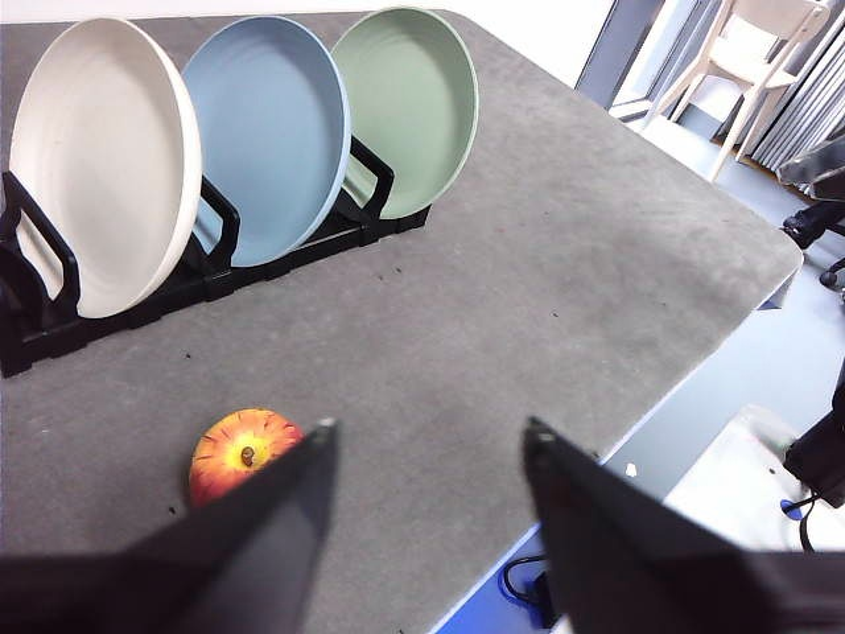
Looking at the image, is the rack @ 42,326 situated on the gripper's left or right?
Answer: Left.
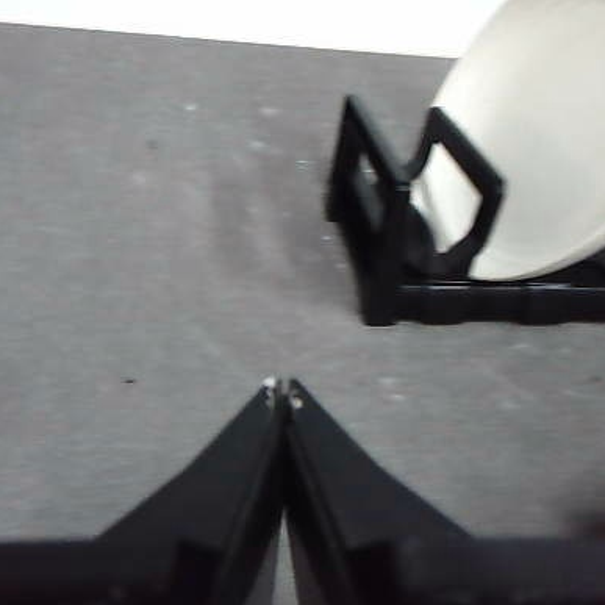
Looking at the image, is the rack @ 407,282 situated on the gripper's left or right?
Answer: Right.
